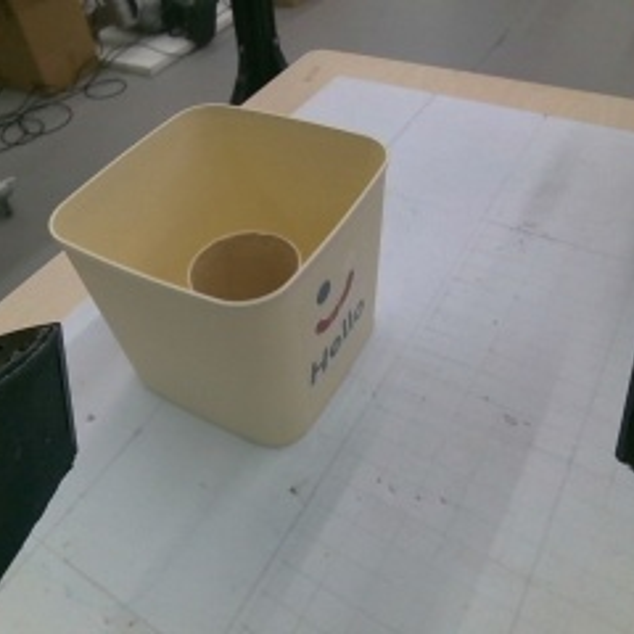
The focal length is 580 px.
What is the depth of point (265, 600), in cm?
30.5
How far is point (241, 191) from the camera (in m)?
0.433
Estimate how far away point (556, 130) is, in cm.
59.1
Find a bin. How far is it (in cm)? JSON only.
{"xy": [273, 268], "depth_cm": 39.7}
